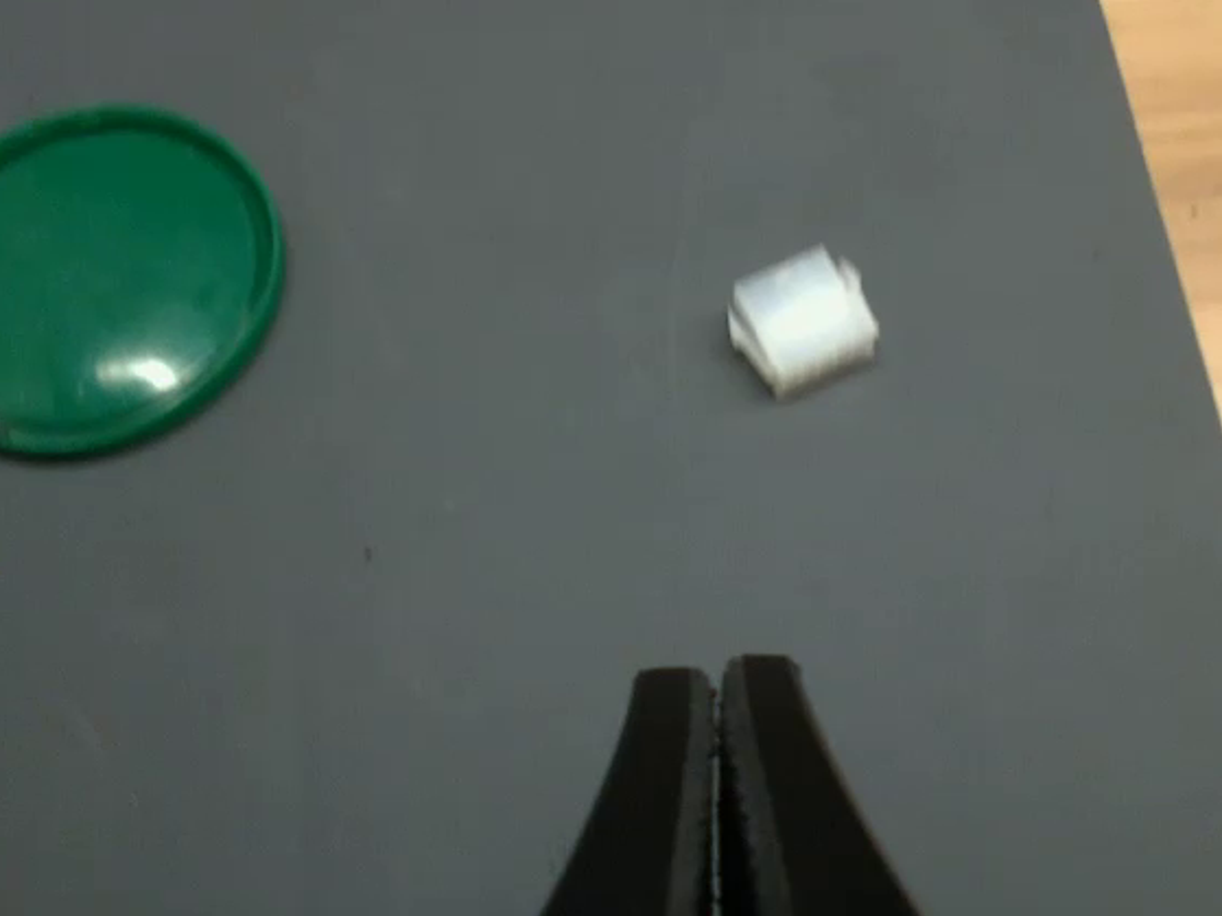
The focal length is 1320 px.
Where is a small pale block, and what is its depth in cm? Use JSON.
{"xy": [805, 326], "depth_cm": 29.0}
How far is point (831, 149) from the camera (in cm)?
32.2
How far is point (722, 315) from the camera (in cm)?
30.4
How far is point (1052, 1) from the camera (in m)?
0.338
